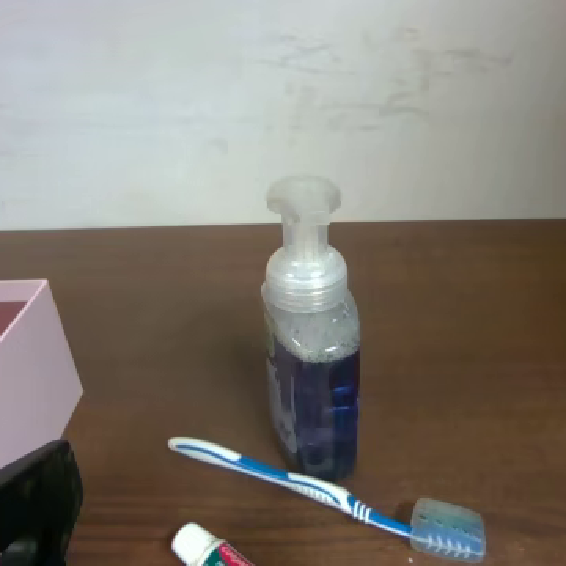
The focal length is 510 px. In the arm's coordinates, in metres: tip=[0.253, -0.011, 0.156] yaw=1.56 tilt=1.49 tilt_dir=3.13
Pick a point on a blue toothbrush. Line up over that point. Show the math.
Blue toothbrush: at (445, 533)
Spot straight below the gripper: below the picture
Error right in the picture: about 0.058 m
Error up in the picture: about 0.093 m
Picture right, in the arm's axes = (cos(yaw), sin(yaw)) = (cos(1.56), sin(1.56)) = (0.011, 1.000)
Picture up, in the arm's axes = (-sin(yaw), cos(yaw)) = (-1.000, 0.011)
Move = error right * picture right + error up * picture up = 0.058 * (0.011, 1.000) + 0.093 * (-1.000, 0.011) = (-0.092, 0.059) m
Goal = tip + move = (0.253, -0.011) + (-0.092, 0.059) = (0.161, 0.048) m
Distance to move = sqrt((-0.092)^2 + 0.059^2) = 0.109 m
Lined up to begin with (within 0.02 m)? 0.109 >= 0.02, so no
